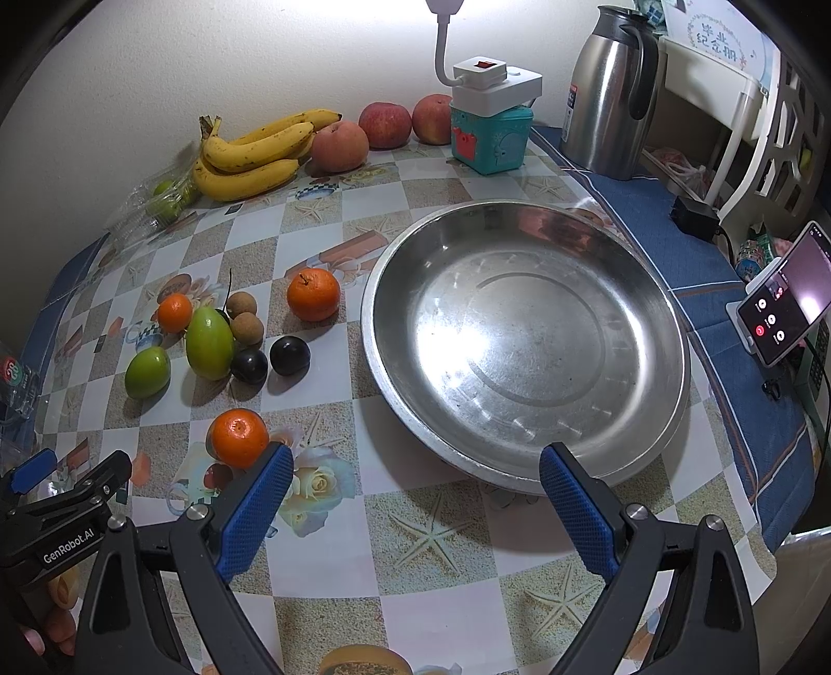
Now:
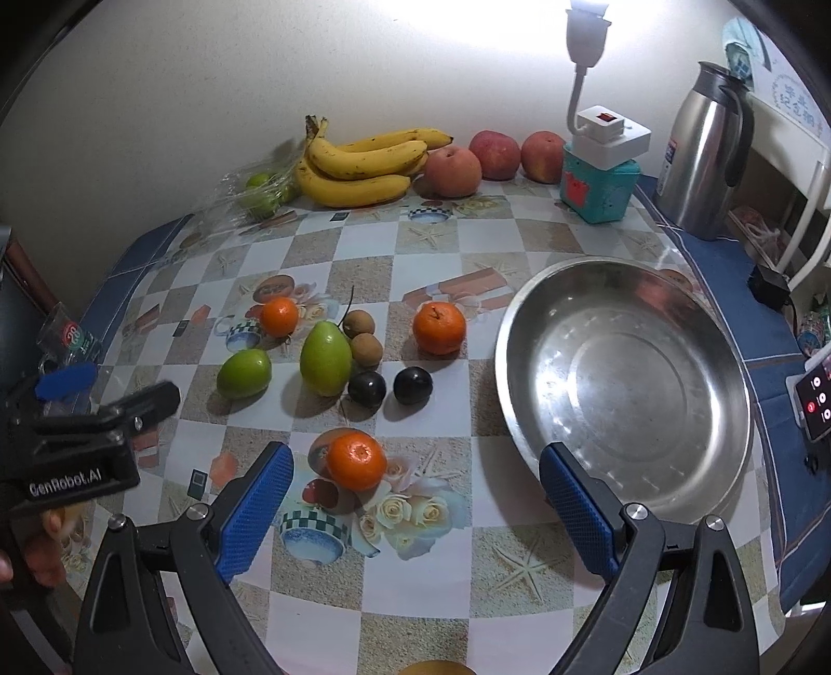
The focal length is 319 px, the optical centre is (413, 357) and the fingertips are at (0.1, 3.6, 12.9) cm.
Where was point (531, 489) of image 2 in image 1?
[419, 448]
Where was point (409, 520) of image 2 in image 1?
[299, 494]
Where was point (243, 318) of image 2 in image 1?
[149, 322]
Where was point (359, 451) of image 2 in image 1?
[236, 427]
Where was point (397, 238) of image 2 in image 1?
[283, 218]
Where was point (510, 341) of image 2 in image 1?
[378, 296]
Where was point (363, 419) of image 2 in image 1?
[250, 397]
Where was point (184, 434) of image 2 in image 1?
[107, 443]
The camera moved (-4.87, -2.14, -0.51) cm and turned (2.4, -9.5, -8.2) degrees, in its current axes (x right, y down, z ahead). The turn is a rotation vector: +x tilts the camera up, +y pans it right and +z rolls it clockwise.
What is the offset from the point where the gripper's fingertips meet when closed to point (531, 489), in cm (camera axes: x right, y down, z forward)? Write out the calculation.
Match in image 1: (419, 448)
Lens distortion: too large to triangulate
Depth ≈ 18.3 cm
Right of the camera ≈ 7.6 cm
Down from the camera ≈ 8.6 cm
From the fingertips = (right, down, depth) - fingertips = (7.6, 8.6, 18.3) - (0.1, 3.6, 12.9) = (7.5, 5.0, 5.4) cm
Between the fingers? no
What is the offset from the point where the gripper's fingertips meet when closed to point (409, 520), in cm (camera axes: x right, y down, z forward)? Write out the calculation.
Match in image 1: (299, 494)
Lens distortion: too large to triangulate
Depth ≈ 18.2 cm
Right of the camera ≈ -0.3 cm
Down from the camera ≈ 10.3 cm
From the fingertips = (right, down, depth) - fingertips = (-0.3, 10.3, 18.2) - (0.1, 3.6, 12.9) = (-0.4, 6.7, 5.3) cm
Between the fingers? no
